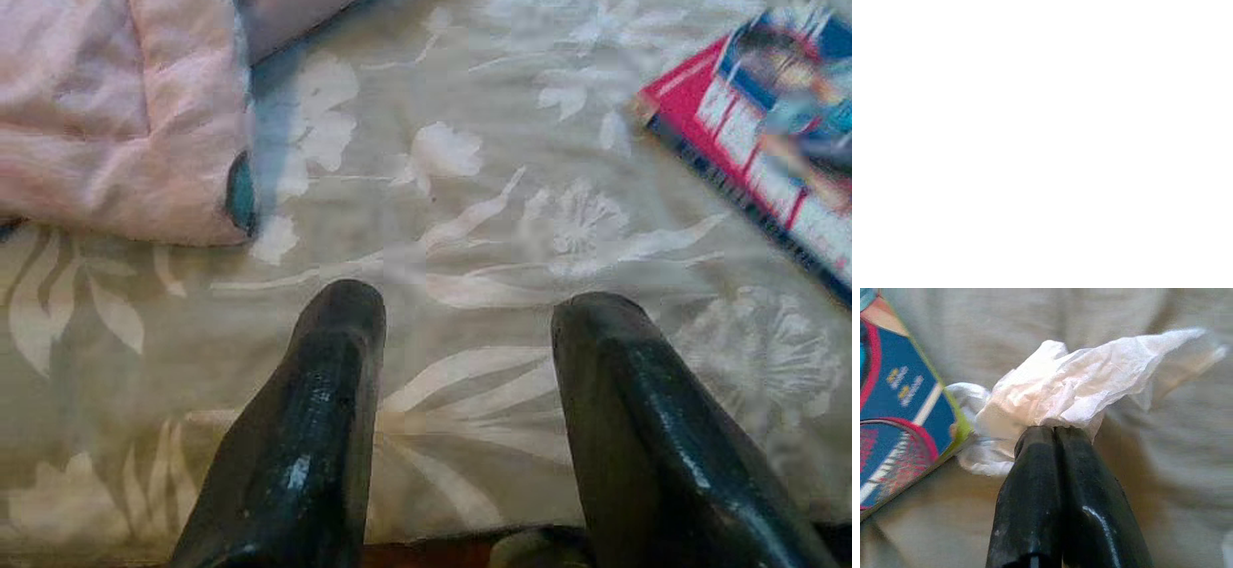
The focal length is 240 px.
(1) Say which is more distant from the camera: the spot at pixel (1018, 298) or the spot at pixel (903, 427).
Solution: spot at pixel (1018, 298)
(2) Depth to the crumpled white tissue at (1081, 387), please. Measure in millimetres. Roughly is fine. Digits only.
Solution: 98
(3) how far between the crumpled white tissue at (1081, 387) and the spot at pixel (903, 427)
Measure in millimetres. Roughly is fine. Digits only.
Solution: 79
